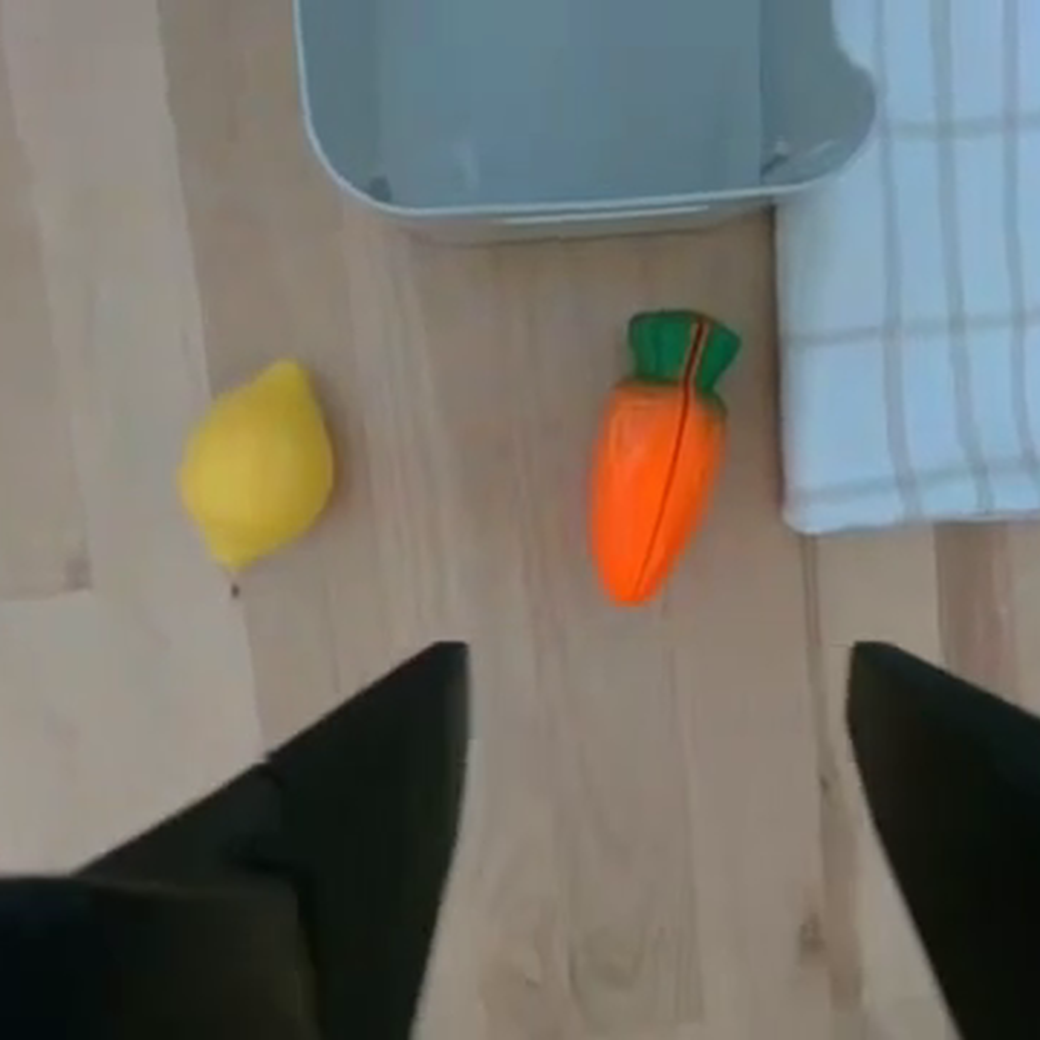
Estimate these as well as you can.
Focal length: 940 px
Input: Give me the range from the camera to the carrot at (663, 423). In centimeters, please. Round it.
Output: 27
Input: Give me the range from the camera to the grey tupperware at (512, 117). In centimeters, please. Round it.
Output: 29
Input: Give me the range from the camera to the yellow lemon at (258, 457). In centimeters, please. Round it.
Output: 26
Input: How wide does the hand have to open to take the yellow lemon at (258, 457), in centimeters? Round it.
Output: 5
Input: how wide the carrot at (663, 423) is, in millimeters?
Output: 35
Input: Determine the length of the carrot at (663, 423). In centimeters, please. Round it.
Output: 9
